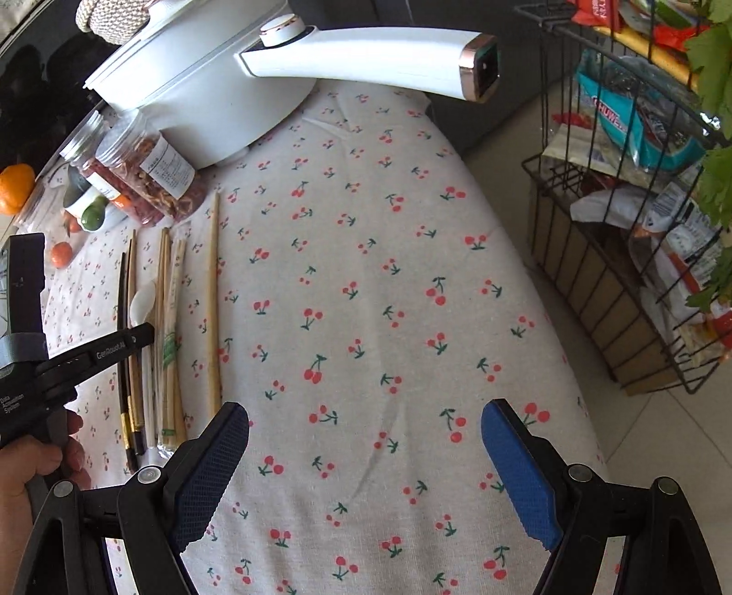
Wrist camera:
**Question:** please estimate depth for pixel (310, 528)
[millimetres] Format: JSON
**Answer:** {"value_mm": 159}

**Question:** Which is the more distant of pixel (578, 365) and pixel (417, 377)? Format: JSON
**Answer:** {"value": "pixel (578, 365)"}

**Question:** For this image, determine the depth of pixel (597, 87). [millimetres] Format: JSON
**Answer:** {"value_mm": 170}

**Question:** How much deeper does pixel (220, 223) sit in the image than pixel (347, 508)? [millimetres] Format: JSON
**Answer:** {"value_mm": 126}

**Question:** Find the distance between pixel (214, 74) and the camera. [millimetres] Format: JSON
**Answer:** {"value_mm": 220}

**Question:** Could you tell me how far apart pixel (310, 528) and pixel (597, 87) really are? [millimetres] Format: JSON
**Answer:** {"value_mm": 359}

